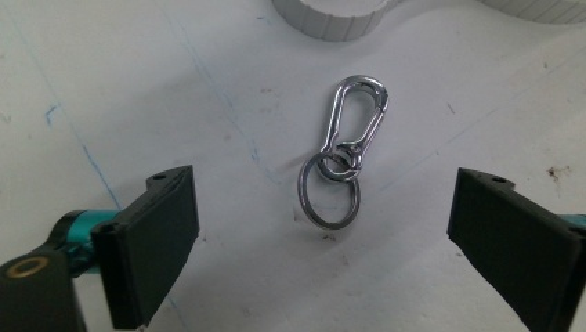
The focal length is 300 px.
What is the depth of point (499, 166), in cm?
13.9
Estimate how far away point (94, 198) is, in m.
0.11
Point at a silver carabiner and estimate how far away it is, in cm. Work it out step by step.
Position in the image: (362, 83)
Opposite edges: (330, 122), (374, 135)
Size in the image = sqrt((374 - 330)^2 + (135 - 122)^2) = 46 px
Physical size ≈ 2.0 cm
Distance from the camera = focal length * physical size / size in the image = 300 * 2.0 / 46 = 13.0 cm
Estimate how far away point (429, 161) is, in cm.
13.4
